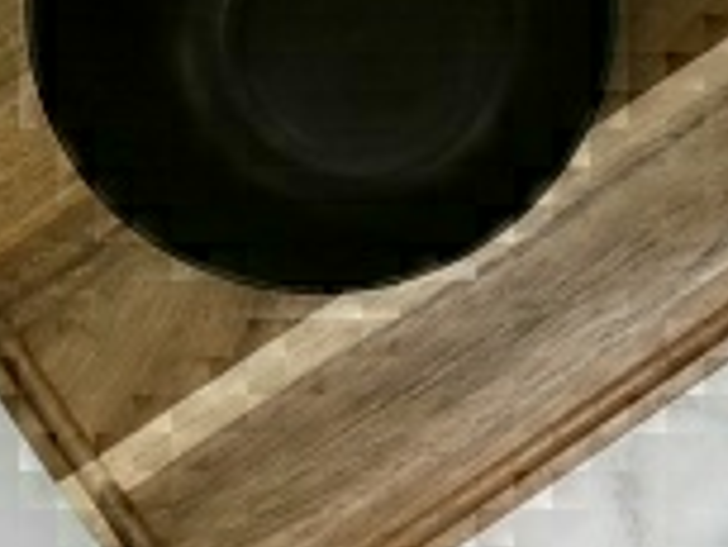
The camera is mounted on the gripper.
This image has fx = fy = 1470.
> Measure the straight-line distance from the bowl at (321,2) to the wooden cutting board at (387,382). Answer in centimeters. Number only.
12.8
> Estimate the distance from the camera to the point at (430,473). Answer in centimeters. Number only.
49.0
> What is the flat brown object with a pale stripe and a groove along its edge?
A wooden cutting board
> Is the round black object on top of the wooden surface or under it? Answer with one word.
On
> From this vantage point, how far off is the point at (716,459)? Answer in centimeters. Number only.
49.1
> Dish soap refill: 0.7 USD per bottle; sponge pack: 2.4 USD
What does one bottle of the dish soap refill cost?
0.7 USD
> Does the wooden cutting board at (387,382) fall at a range of less than 25 centimeters from the camera? (Y/N)
N.
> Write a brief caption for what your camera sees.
Dark bowl on a wooden board
